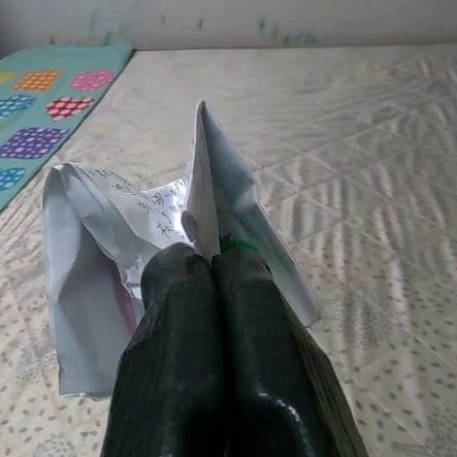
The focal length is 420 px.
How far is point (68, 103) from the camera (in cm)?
107.5
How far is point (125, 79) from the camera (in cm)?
116.1
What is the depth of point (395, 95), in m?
0.928
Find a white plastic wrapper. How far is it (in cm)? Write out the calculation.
Location: (105, 226)
Endpoints: (48, 286), (262, 210)
Apparent size = √((262 − 48)² + (286 − 210)²) = 227 px
Physical size ≈ 6.5 cm
Depth = focal length × physical size / apparent size = 420 × 6.5 / 227 = 12.0 cm
